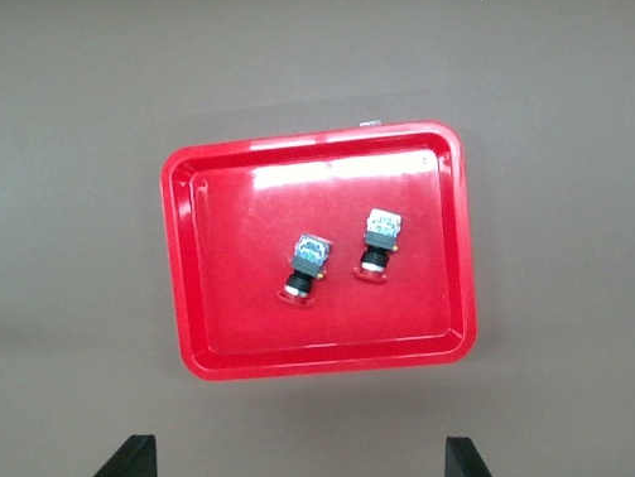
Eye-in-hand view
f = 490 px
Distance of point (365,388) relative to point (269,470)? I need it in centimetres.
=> 16.0
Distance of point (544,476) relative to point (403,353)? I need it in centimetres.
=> 23.3
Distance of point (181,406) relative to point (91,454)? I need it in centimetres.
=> 13.7
